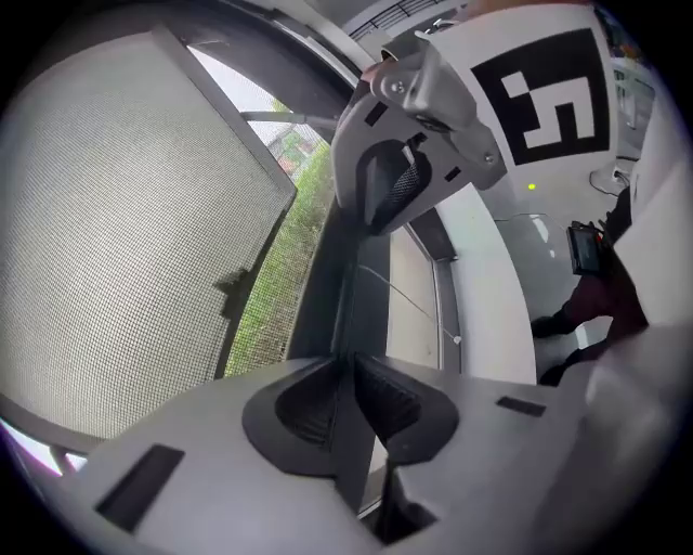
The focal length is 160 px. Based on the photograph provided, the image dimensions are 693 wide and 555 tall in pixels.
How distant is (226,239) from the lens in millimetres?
333

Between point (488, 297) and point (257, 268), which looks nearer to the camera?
point (257, 268)

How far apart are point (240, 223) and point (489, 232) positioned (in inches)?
41.64

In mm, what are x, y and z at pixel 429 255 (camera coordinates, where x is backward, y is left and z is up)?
(-765, -427, 103)

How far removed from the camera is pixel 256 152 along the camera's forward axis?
0.391 metres

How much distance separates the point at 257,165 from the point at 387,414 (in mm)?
613

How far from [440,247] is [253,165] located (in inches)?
32.20

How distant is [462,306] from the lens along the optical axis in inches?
24.86

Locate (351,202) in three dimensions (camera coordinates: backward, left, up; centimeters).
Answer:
(-13.1, -0.6, 6.2)

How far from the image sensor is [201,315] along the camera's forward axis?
26.7 centimetres

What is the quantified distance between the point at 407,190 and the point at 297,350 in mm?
150

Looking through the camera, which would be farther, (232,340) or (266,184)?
(266,184)

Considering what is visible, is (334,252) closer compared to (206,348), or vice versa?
(334,252)

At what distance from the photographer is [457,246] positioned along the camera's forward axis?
76.7 centimetres

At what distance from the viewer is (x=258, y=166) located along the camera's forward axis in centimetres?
41.7

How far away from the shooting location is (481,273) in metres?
0.626

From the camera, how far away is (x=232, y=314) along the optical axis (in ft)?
1.013

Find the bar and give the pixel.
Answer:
(363, 292)
